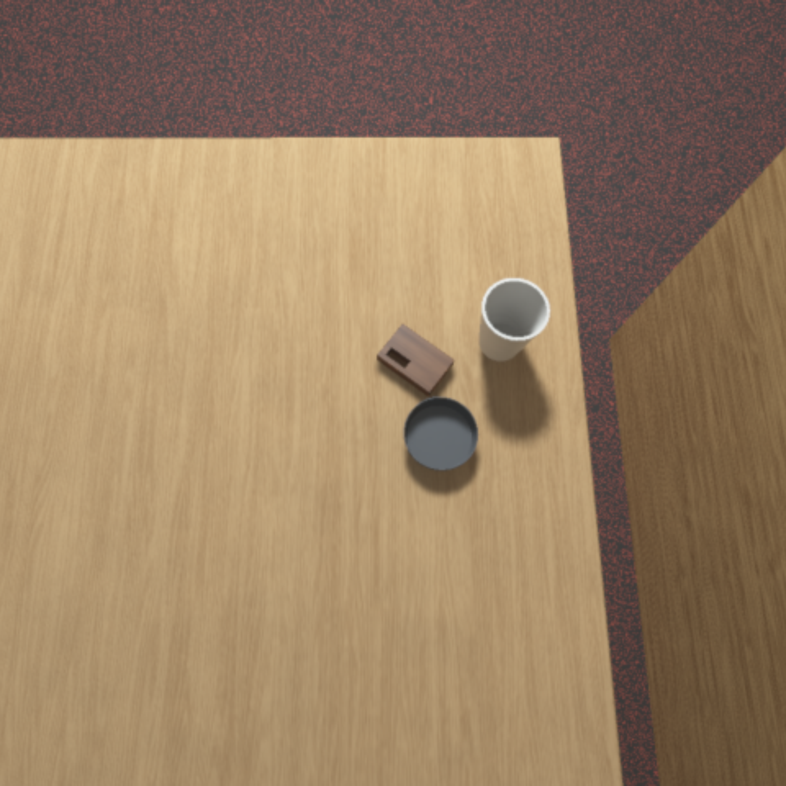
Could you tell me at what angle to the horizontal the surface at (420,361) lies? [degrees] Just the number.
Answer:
0
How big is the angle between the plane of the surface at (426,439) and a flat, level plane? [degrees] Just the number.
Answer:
0
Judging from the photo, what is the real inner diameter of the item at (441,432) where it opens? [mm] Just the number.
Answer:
80
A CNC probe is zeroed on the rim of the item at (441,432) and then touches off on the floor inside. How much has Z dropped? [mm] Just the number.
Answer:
20
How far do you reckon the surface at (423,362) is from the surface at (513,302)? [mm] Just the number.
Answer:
120
